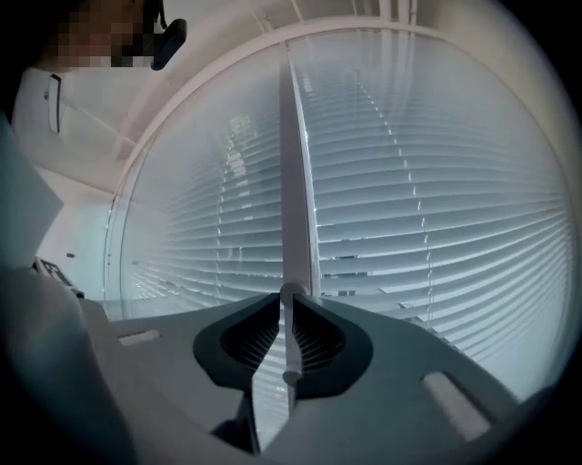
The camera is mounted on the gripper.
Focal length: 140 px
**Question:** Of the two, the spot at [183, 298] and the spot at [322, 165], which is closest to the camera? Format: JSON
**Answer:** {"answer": "spot at [322, 165]"}

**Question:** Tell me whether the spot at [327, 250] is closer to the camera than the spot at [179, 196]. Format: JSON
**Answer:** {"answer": true}

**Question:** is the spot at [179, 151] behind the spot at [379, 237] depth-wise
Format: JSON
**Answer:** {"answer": true}

